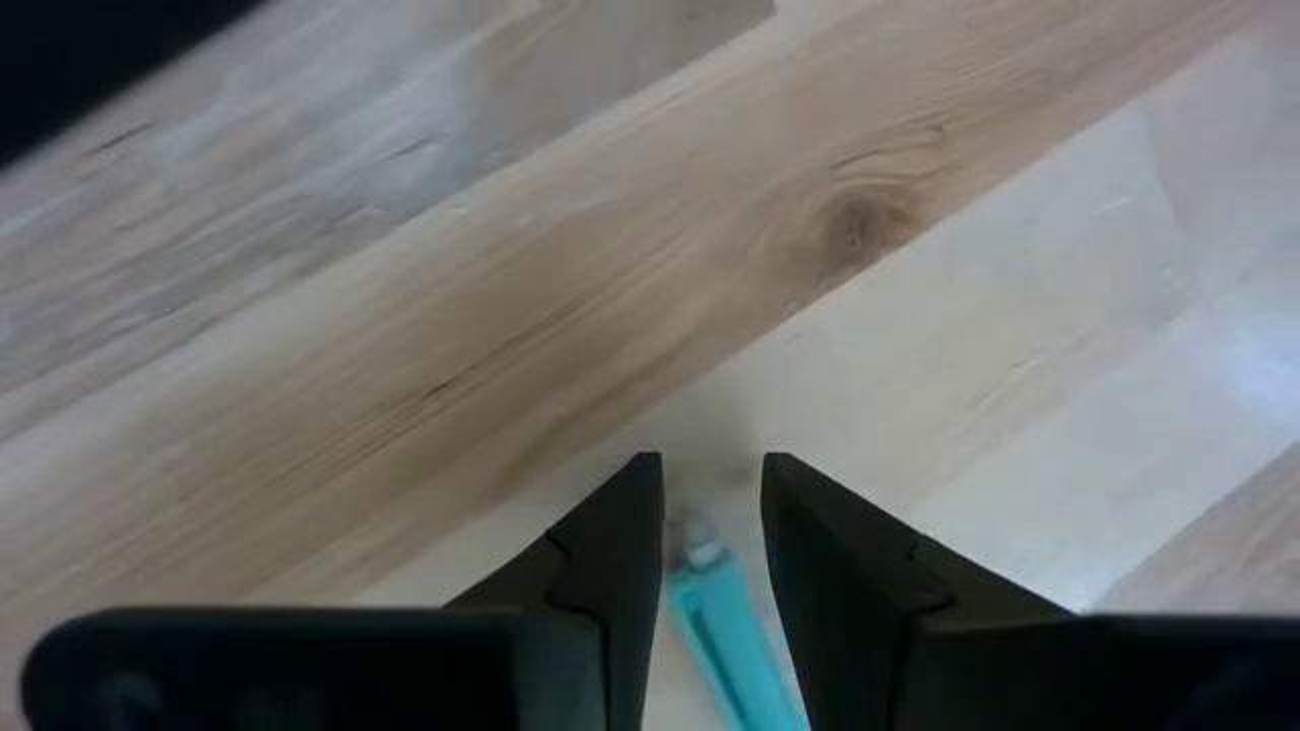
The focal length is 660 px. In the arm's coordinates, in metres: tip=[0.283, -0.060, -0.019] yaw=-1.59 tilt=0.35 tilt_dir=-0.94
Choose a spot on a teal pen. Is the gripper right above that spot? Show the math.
Teal pen: at (720, 626)
Going straight down, the gripper lands at: (714, 486)
Offset right in the image: about 0.000 m
Offset up in the image: about -0.023 m
Image right, in the arm's axes = (cos(yaw), sin(yaw)) = (cos(-1.59), sin(-1.59)) = (-0.019, -1.000)
Image up, in the arm's axes = (-sin(yaw), cos(yaw)) = (1.000, -0.019)
Move = offset right * image right + offset up * image up = 0.000 * (-0.019, -1.000) + (-0.023) * (1.000, -0.019) = (-0.023, 0.000) m
Target = tip + move = (0.283, -0.060) + (-0.023, 0.000) = (0.260, -0.060) m
Distance to move = sqrt((-0.023)^2 + 0.000^2) = 0.023 m
Lined up (within 0.02 m)? 0.023 >= 0.02, so no
